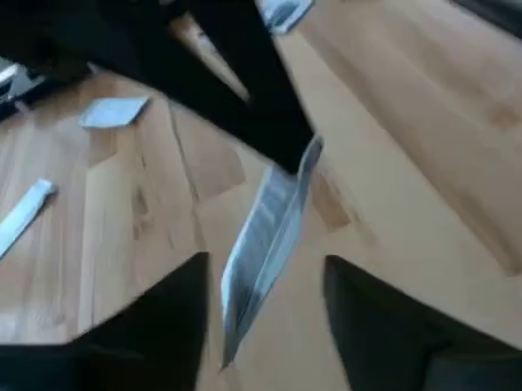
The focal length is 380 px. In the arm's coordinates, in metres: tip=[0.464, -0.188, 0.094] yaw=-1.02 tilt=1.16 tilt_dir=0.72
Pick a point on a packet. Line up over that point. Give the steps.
Packet: pixel (267, 249)
Spot straight below the gripper: (331, 371)
Error right in the picture ~ 0.005 m (measured in the arm's xy plane; from this camera angle, the point appears left of the landing spot)
Error up in the picture ~ -0.009 m (measured in the arm's xy plane; from this camera angle, the point appears above the landing spot)
Picture right, in the arm's axes = (cos(yaw), sin(yaw)) = (cos(-1.02), sin(-1.02)) = (0.523, -0.852)
Picture up, in the arm's axes = (-sin(yaw), cos(yaw)) = (0.852, 0.523)
Move = error right * picture right + error up * picture up = 0.005 * (0.523, -0.852) + (-0.009) * (0.852, 0.523) = (-0.005, -0.009) m
Target = tip + move = (0.464, -0.188) + (-0.005, -0.009) = (0.459, -0.197) m
Length of the move = sqrt((-0.005)**2 + (-0.009)**2) = 0.010 m
Already lined up (within 0.02 m)? 0.010 < 0.02, so yes
